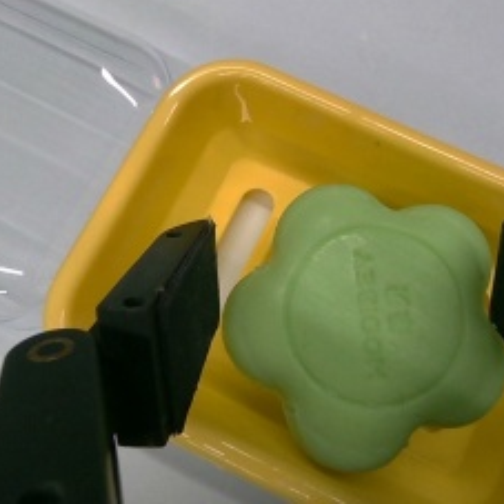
depth from camera, the lid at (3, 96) vs the green flower-shaped soap: farther
Carrying the yellow soap tray at (252, 138) to the green flower-shaped soap means a horizontal move to the right in the frame.
The lid lies, in relation to the green flower-shaped soap, on the left side of it in the image.
The way the green flower-shaped soap must go, vertically in the frame, to land at the lid is up.
the on-screen vertical direction for getting the green flower-shaped soap to the yellow soap tray at (252, 138) is up
